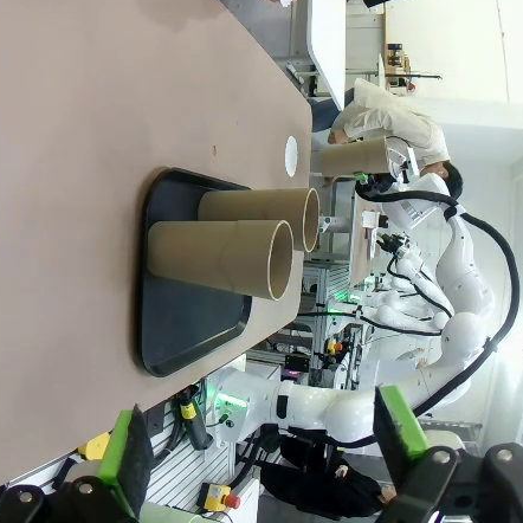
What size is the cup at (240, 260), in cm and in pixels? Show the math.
Physical size ≈ 16.8 cm
Edges: (147, 260), (291, 260)
Size in pixels = 291 − 147 = 144 px
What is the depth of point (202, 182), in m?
0.591
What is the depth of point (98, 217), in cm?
41.0
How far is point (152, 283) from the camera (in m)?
0.508
